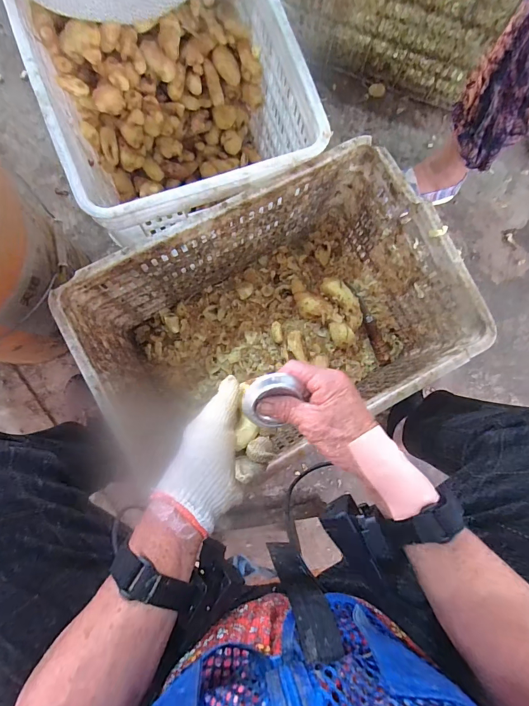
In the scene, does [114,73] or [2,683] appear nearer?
[2,683]

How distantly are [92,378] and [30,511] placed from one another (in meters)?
0.19

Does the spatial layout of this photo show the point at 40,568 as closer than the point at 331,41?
Yes

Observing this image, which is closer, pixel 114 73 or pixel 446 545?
pixel 446 545

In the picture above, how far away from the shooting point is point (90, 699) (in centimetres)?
23.8

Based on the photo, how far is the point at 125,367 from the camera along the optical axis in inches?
23.08

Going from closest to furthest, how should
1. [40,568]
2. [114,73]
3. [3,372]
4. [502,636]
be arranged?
[502,636]
[40,568]
[114,73]
[3,372]

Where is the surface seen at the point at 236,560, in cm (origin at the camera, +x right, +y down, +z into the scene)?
(-4.6, 34.1, 57.7)

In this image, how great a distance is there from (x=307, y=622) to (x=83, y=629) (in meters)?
0.17

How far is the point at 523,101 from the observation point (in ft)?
1.65

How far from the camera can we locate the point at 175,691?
235mm

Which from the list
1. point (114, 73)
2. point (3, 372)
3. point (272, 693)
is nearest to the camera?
point (272, 693)

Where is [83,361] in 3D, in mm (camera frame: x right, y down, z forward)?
(-230, 11, 447)

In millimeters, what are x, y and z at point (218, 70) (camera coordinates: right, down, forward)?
(-83, -518, 644)

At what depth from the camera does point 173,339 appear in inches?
27.77

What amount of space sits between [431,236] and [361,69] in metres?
0.57

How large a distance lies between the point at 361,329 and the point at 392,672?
1.871 ft

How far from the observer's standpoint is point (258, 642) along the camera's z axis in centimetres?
27.7

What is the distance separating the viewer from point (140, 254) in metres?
0.48

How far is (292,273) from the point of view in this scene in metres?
0.72

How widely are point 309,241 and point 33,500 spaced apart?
2.104 ft

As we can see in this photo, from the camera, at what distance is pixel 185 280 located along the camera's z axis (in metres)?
0.63

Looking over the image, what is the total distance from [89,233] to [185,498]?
684 mm
